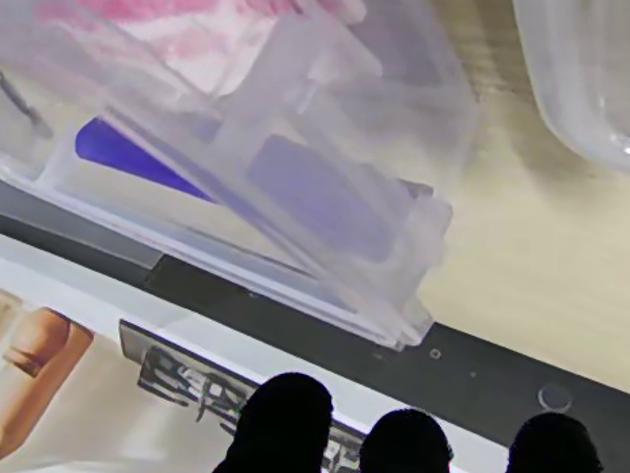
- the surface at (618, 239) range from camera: 0.24 meters
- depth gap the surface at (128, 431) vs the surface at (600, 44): 0.47 meters
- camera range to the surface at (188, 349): 0.63 meters
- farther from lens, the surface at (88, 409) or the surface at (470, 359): the surface at (88, 409)
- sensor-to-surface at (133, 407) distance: 0.62 meters
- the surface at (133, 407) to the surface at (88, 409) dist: 0.05 meters
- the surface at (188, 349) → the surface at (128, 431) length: 0.08 meters
